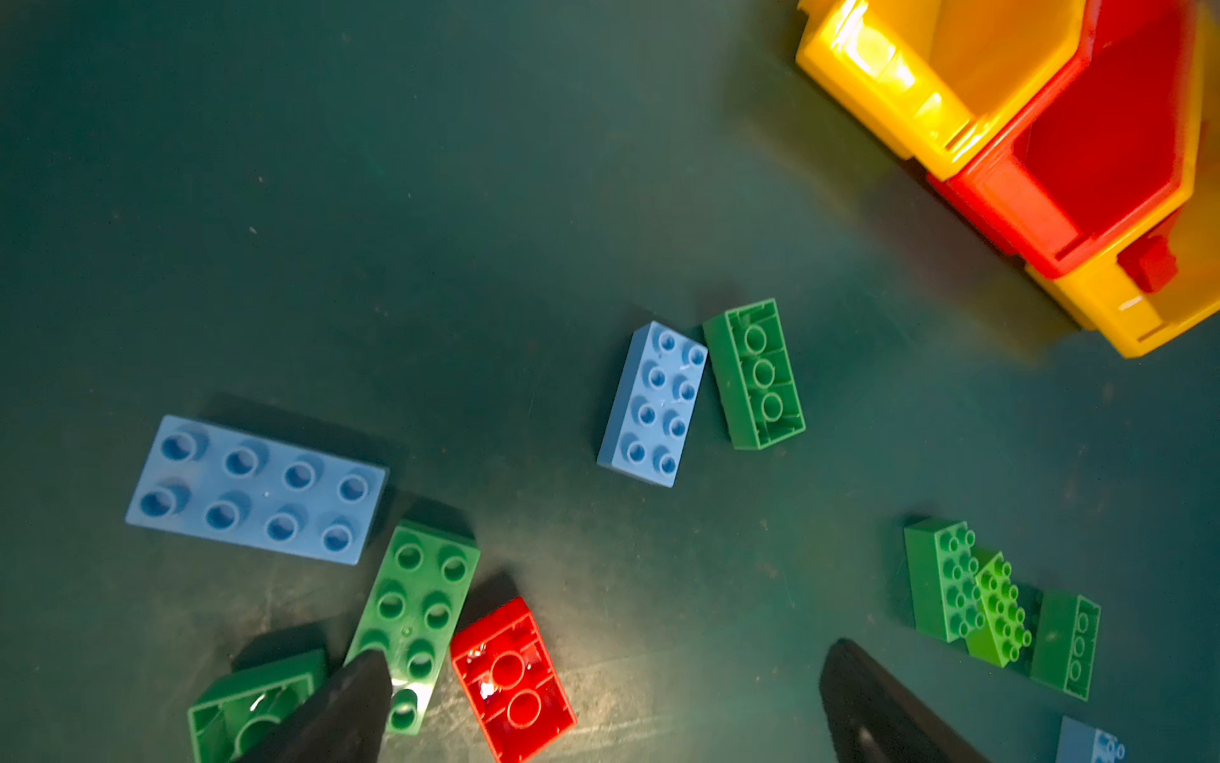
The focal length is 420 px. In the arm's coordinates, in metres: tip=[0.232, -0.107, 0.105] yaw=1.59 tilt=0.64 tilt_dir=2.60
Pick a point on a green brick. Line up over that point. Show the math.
Green brick: pixel (417, 608)
Where the gripper would land: (511, 556)
Error right in the image ~ -0.037 m
Error up in the image ~ -0.009 m
Image right, in the arm's axes = (cos(yaw), sin(yaw)) = (cos(1.59), sin(1.59)) = (-0.019, 1.000)
Image up, in the arm's axes = (-sin(yaw), cos(yaw)) = (-1.000, -0.019)
Move = error right * image right + error up * image up = -0.037 * (-0.019, 1.000) + (-0.009) * (-1.000, -0.019) = (0.010, -0.037) m
Target = tip + move = (0.232, -0.107) + (0.010, -0.037) = (0.242, -0.144) m
Length of the move = sqrt(0.010**2 + (-0.037)**2) = 0.038 m
Lined up to begin with (within 0.02 m)? 0.038 >= 0.02, so no
